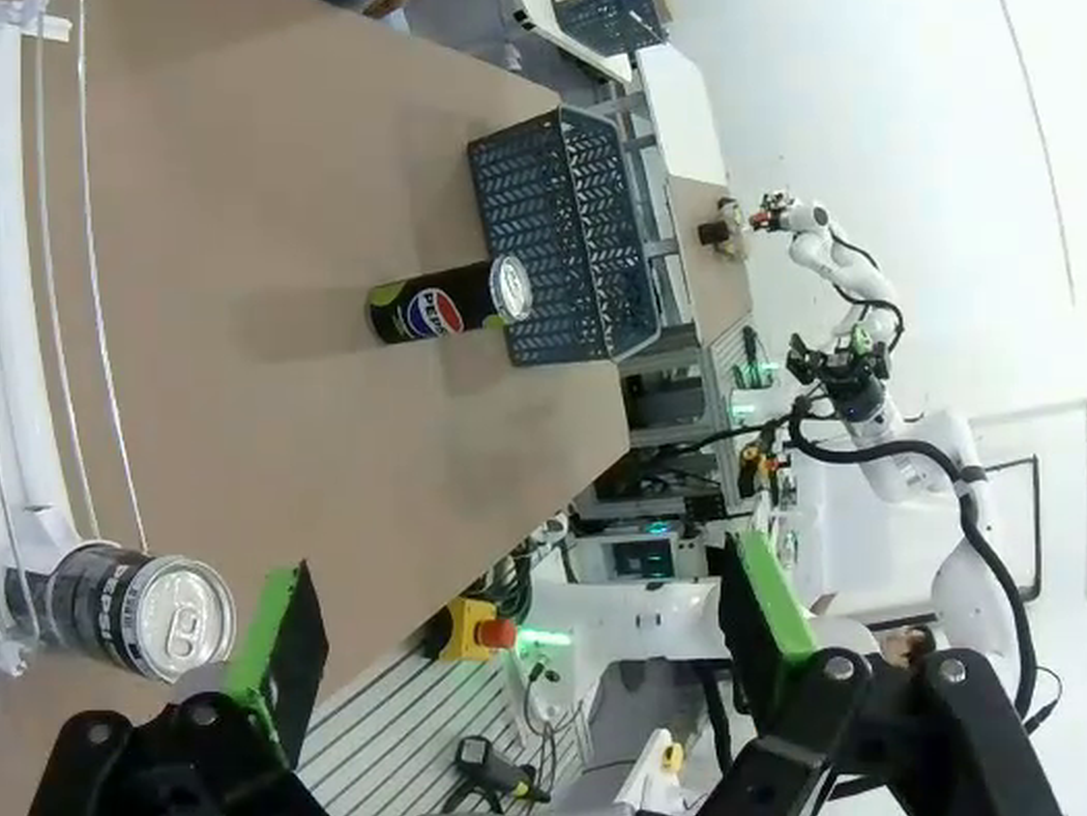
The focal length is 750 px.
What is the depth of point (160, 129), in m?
0.475
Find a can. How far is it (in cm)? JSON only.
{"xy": [481, 295], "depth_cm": 60.6}
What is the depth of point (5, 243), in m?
0.359
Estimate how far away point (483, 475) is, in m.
0.799
